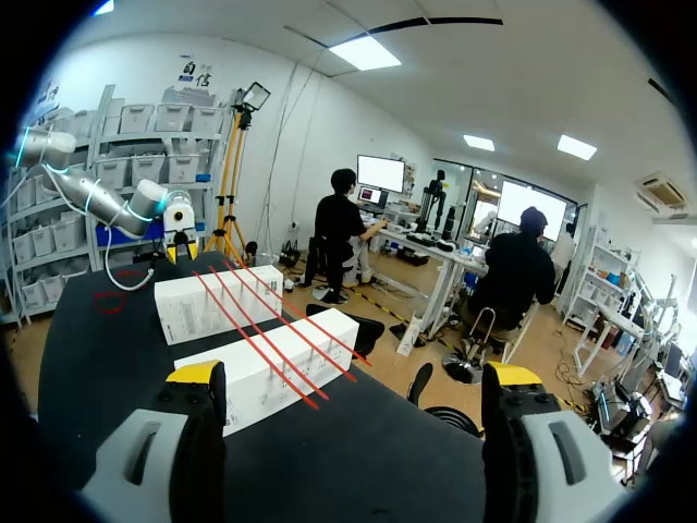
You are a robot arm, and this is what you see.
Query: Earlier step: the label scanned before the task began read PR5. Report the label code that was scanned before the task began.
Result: The scanned label code was PR5.
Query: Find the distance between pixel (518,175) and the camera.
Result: 4.3 meters
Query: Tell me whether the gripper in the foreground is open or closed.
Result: It is open.
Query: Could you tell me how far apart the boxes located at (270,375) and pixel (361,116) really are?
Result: 3.9 meters
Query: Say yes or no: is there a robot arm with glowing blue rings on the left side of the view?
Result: Yes, there is.
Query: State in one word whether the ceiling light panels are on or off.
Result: On
